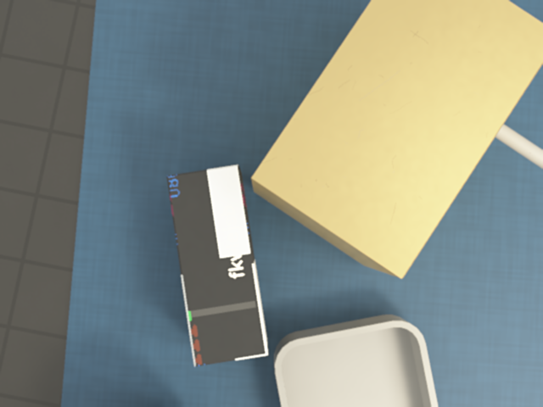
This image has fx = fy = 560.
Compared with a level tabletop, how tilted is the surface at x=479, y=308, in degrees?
0°
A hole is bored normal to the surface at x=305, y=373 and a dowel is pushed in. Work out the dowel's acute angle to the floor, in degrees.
90°
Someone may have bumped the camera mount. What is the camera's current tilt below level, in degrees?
87°
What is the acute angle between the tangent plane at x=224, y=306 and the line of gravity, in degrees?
90°
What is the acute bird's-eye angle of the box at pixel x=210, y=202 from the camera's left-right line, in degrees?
81°
